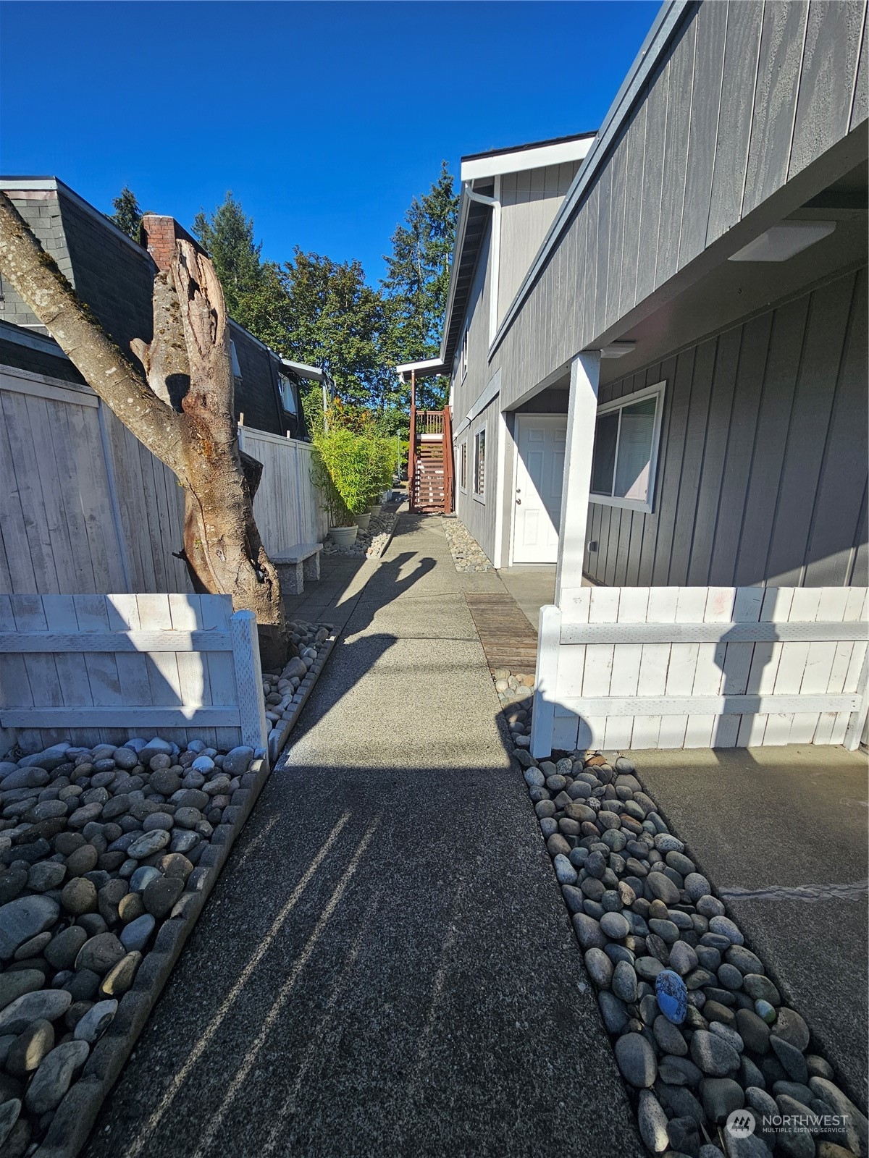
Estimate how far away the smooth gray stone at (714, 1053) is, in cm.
118.6
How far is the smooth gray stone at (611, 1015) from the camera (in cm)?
129.9
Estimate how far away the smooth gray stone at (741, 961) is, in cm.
142.2
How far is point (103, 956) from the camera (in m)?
1.39
